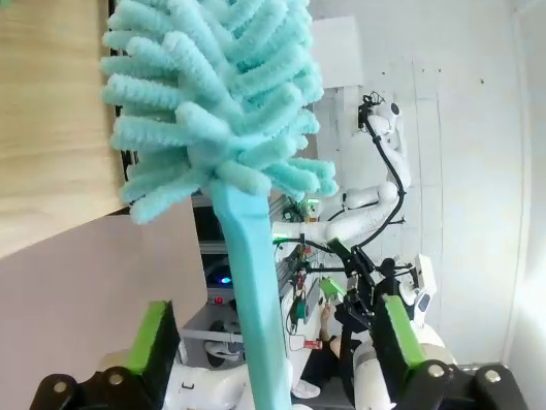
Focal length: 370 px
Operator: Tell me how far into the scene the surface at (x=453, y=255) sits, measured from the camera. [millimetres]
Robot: Approximately 3182 millimetres.
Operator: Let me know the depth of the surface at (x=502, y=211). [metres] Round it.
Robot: About 2.91 metres from the camera.
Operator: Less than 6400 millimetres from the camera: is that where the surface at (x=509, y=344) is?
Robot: Yep.
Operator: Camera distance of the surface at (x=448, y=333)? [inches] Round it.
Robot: Depth: 135 inches.
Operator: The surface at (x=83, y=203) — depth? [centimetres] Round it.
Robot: Close to 20 centimetres.
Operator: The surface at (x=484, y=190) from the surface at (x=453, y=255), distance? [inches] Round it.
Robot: About 26 inches apart.
